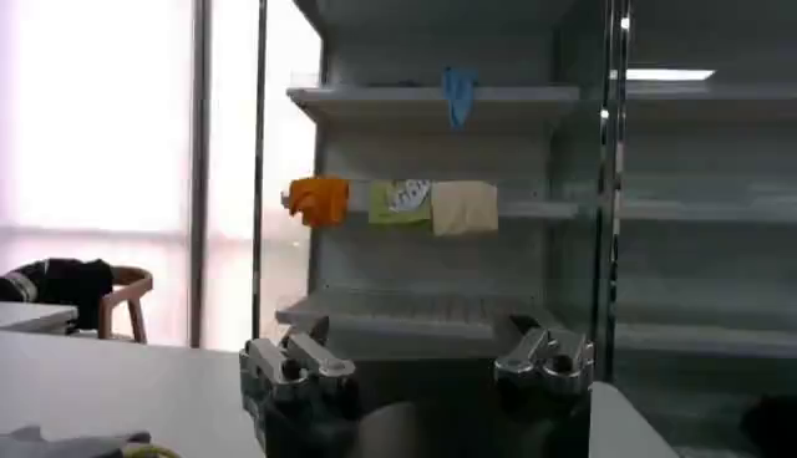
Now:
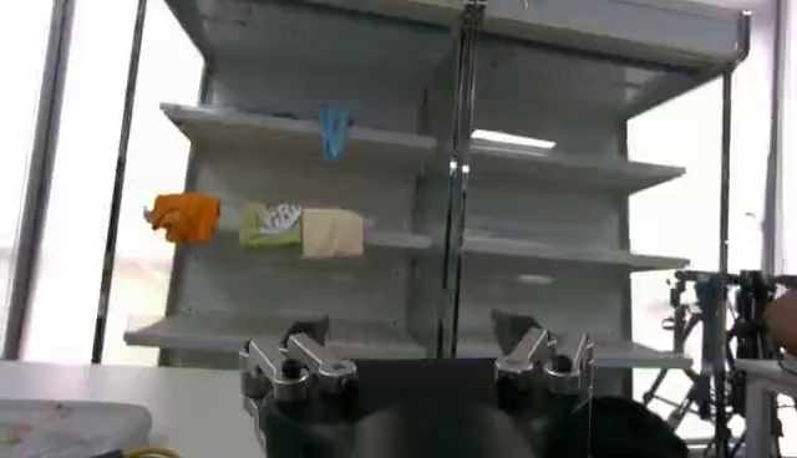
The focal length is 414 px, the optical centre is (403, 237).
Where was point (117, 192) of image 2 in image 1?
[258, 182]
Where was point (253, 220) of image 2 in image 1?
[381, 199]
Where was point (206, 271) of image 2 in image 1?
[340, 251]
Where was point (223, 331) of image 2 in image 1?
[361, 310]
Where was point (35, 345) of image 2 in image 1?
[211, 317]
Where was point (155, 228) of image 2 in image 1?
[292, 213]
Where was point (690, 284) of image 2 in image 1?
out of view
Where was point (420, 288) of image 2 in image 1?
[563, 260]
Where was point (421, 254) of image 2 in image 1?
[564, 223]
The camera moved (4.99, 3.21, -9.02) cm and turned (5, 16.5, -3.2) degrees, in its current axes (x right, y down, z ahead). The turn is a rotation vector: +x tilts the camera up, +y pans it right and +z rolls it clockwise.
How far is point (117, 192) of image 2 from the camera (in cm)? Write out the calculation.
Same point in image 1: (258, 182)
Lens distortion: small
Corrected for the turn = (258, 182) rotated by (-5, -16.5, 3.2) degrees = (110, 200)
Shift in y = 200 − 192 = 8 px, too small to triangulate
Estimated depth ≈ 111.1 cm
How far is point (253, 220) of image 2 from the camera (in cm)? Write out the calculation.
Same point in image 1: (381, 199)
Lens distortion: small
Corrected for the turn = (381, 199) rotated by (-5, -16.5, 3.2) degrees = (258, 230)
Shift in y = 230 − 220 = 10 px
Pixels from centre = 230 − 237 = -7 px
Depth = (focal length × move down − pixels from centre × move ahead) / shift = (414 × 3.21 − (-7) × (-9.02)) / 10 = (1328.94 − 63.14) / 10 = 1265.8 / 10 = 126.6 cm
